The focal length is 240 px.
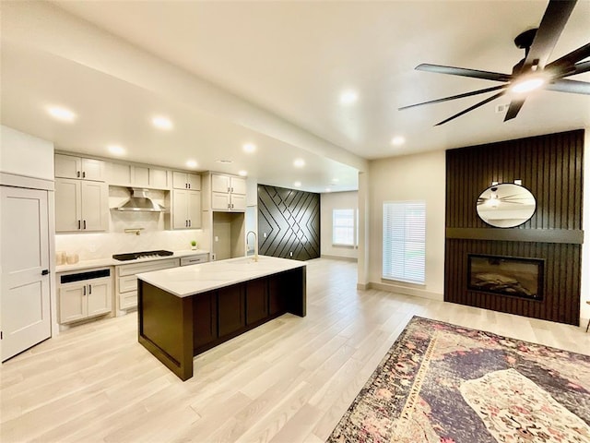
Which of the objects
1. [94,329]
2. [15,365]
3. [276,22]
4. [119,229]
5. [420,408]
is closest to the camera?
[276,22]

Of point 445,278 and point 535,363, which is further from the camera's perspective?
point 445,278

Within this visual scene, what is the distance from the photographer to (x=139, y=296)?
3.10m

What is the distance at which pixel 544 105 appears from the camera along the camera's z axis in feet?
9.36

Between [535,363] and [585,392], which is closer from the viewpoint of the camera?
[585,392]

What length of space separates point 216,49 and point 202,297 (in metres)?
2.51

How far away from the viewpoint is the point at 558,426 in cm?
188

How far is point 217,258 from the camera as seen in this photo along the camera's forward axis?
6.25m

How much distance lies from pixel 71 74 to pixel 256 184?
17.5ft

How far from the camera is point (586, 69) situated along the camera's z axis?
5.04ft

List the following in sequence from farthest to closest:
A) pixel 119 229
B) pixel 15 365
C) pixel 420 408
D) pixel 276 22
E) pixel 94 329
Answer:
pixel 119 229 > pixel 94 329 > pixel 15 365 > pixel 420 408 > pixel 276 22

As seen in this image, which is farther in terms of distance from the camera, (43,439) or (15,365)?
(15,365)

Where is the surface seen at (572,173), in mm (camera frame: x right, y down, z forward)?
(4165, -725, 3631)

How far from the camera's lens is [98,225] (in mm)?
4043

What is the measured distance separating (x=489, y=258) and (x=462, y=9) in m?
4.18

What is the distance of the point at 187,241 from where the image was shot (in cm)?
553

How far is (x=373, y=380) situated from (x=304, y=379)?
687 millimetres

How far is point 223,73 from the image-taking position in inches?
86.4

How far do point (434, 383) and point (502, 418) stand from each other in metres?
0.52

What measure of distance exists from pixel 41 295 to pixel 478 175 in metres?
6.95

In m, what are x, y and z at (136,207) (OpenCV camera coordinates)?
(-2.86, -0.26, 4.39)

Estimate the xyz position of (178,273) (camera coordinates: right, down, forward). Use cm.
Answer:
(-149, 66, 309)

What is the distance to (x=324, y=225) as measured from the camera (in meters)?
9.73
